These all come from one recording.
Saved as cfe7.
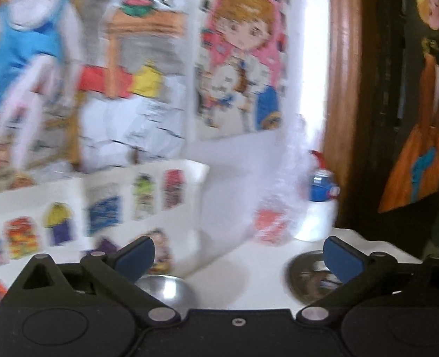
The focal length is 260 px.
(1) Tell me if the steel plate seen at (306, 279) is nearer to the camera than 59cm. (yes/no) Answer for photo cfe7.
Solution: Yes
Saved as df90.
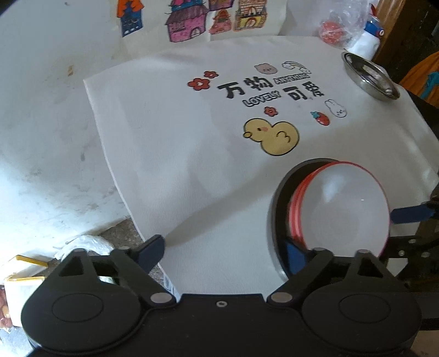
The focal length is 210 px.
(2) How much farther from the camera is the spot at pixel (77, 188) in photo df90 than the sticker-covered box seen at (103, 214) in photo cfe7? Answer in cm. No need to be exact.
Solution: 15
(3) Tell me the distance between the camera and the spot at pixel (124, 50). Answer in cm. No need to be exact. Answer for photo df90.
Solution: 26
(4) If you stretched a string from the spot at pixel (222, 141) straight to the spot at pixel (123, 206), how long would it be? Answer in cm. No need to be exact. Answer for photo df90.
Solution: 61
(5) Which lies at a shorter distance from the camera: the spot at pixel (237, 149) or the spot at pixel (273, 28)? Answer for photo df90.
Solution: spot at pixel (237, 149)
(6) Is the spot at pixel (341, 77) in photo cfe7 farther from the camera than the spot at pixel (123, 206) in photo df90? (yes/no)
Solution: No
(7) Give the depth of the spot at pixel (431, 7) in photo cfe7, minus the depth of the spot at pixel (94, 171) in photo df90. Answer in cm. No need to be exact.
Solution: 11
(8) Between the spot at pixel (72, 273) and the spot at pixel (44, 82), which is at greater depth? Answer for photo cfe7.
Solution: spot at pixel (44, 82)
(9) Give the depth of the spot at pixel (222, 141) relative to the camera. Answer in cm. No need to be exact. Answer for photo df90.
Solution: 23
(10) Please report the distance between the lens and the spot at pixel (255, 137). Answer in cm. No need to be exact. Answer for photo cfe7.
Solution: 51
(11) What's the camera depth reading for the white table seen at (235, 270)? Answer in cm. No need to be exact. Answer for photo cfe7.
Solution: 47
